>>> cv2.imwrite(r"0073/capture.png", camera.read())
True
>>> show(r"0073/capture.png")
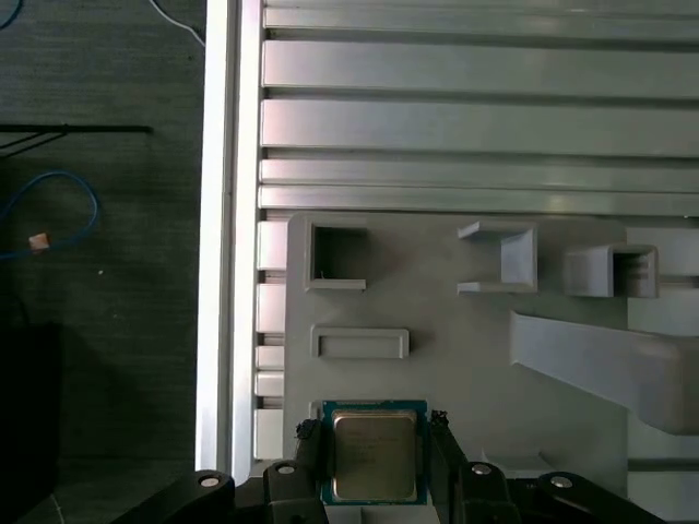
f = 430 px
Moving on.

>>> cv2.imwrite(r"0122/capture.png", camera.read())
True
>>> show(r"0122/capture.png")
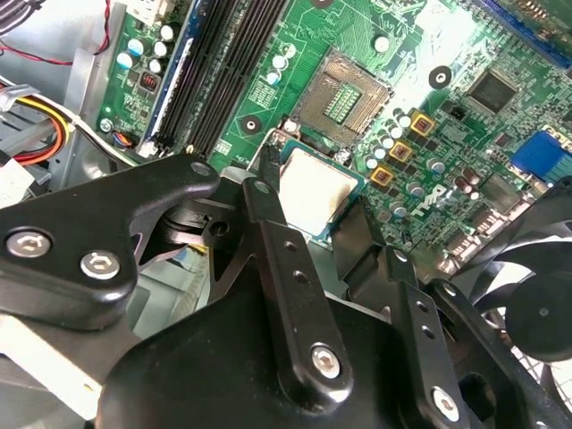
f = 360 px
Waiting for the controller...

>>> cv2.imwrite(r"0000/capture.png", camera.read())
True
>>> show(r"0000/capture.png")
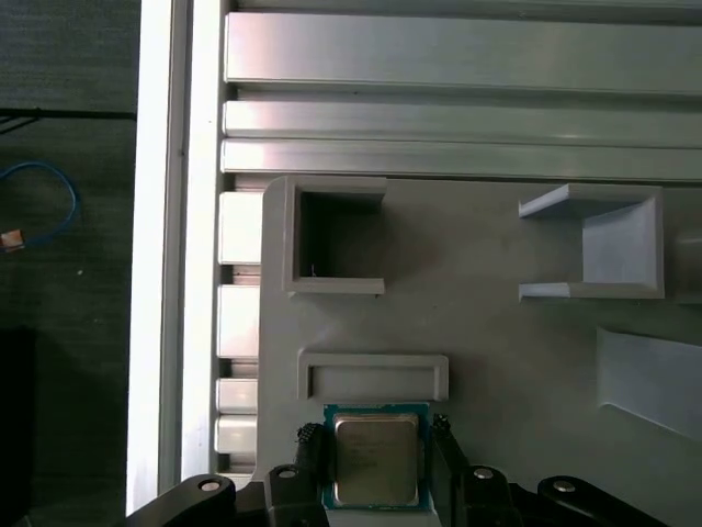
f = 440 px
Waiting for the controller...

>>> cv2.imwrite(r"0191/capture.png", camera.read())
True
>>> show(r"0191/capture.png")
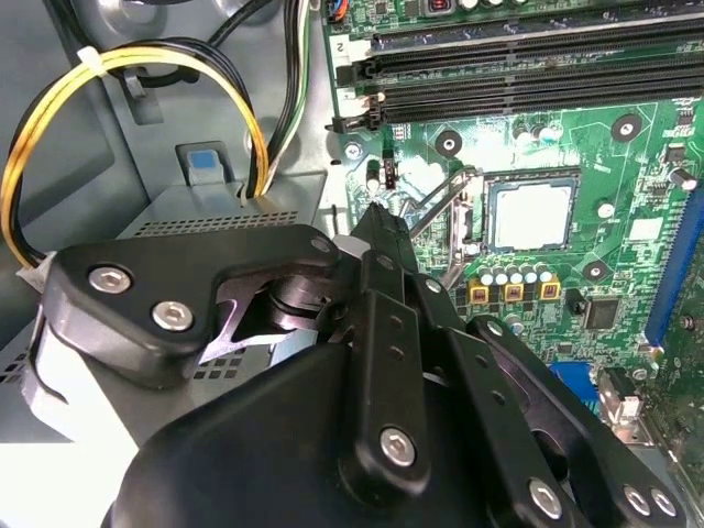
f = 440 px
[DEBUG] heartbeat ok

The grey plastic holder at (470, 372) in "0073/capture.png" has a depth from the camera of 10.7in.
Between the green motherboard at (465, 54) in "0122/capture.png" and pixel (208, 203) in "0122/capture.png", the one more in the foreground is pixel (208, 203) in "0122/capture.png".
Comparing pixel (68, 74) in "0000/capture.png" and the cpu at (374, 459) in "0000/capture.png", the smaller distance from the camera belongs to the cpu at (374, 459) in "0000/capture.png".
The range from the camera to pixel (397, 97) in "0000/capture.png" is 7.6in.
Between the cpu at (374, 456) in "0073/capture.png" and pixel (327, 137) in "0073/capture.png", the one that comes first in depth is the cpu at (374, 456) in "0073/capture.png".
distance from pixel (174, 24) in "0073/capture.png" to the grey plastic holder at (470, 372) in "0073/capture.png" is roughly 49.3in
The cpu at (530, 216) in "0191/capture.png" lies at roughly 8.1in from the camera.
